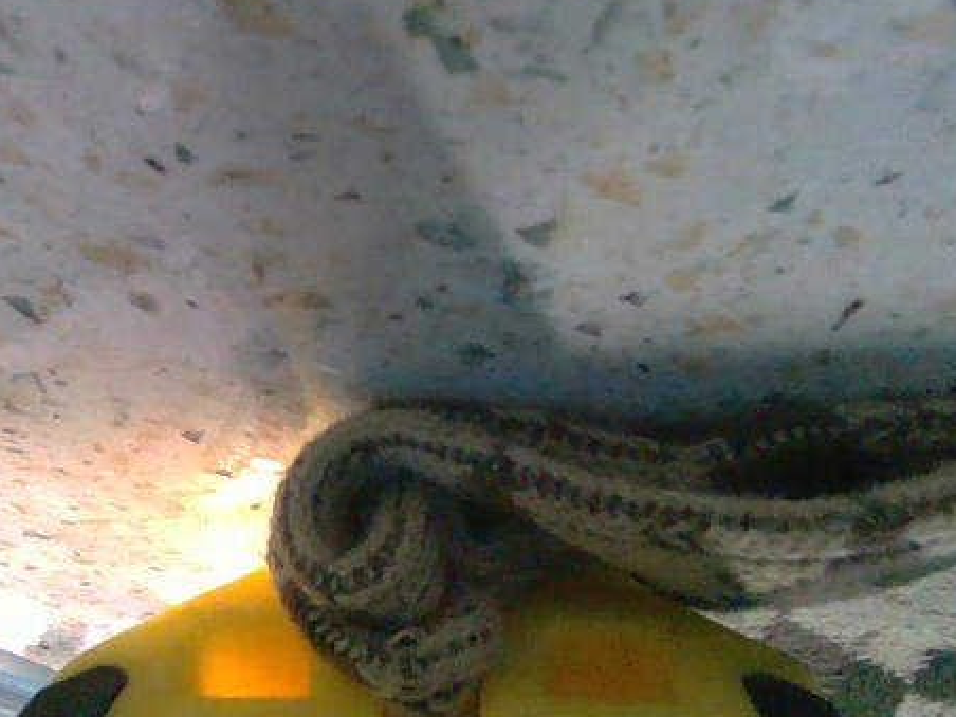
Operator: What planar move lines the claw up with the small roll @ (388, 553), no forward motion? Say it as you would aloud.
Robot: left three millimetres / up twenty-three millimetres
